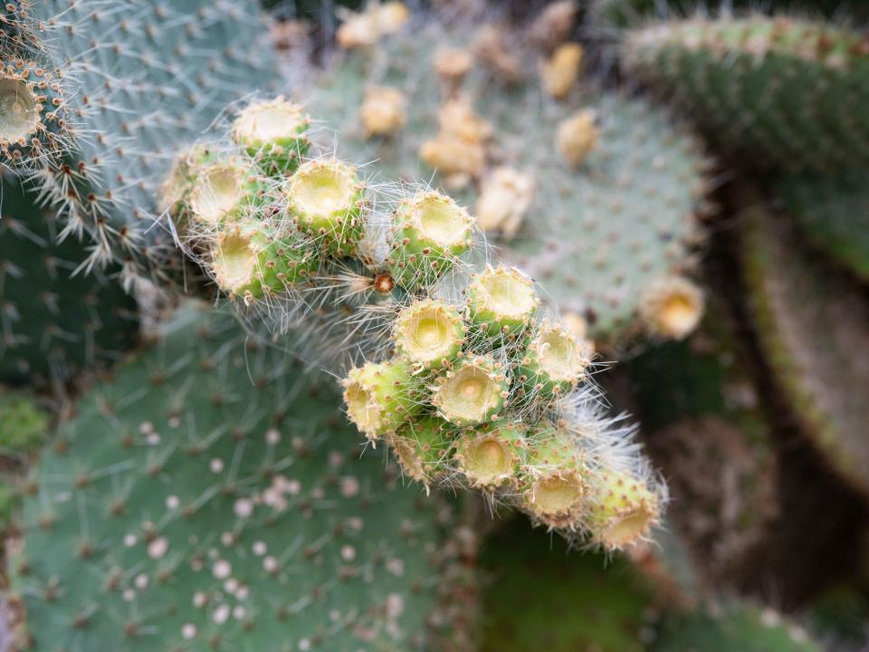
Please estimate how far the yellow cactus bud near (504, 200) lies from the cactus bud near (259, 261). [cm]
19.0 cm
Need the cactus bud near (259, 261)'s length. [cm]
3.6 cm
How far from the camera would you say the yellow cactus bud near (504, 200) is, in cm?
57.9 cm
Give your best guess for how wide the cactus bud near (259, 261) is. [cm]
2.5 cm
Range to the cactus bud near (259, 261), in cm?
41.6 cm
